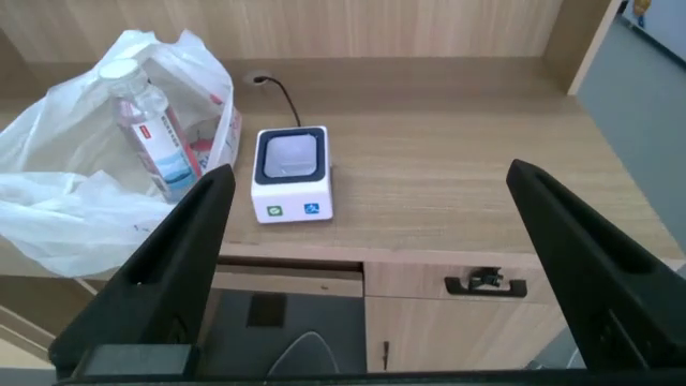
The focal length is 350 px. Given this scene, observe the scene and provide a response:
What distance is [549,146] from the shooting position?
53.2cm

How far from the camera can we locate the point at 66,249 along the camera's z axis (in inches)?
15.12

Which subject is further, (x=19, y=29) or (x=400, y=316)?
(x=19, y=29)

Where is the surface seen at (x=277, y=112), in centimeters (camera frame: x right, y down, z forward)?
(-11.8, -14.4, 63.0)

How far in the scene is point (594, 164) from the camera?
1.646 feet

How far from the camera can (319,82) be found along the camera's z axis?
2.263 ft

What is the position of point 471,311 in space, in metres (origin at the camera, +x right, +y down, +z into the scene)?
(0.203, 0.189, 0.552)

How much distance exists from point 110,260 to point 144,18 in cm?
57.3

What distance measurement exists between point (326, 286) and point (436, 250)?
0.182 meters

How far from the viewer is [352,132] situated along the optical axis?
57.7 cm

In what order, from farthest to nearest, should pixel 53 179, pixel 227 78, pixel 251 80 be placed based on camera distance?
pixel 251 80 → pixel 227 78 → pixel 53 179

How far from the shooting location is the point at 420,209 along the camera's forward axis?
46.3 cm

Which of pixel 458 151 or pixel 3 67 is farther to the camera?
pixel 3 67

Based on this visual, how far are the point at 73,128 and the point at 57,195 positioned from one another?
0.169 m

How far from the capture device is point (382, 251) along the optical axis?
0.428 metres

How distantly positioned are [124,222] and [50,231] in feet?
0.264

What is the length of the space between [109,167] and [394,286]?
46.7 cm

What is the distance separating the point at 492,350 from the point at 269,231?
517 millimetres

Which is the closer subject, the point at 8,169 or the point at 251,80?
the point at 8,169

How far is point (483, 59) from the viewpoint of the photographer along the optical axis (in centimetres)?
72.1

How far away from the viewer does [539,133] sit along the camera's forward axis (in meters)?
0.551

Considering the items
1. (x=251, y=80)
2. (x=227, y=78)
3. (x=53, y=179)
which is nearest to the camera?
(x=53, y=179)

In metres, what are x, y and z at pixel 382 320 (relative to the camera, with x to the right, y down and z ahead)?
(0.068, 0.220, 0.599)
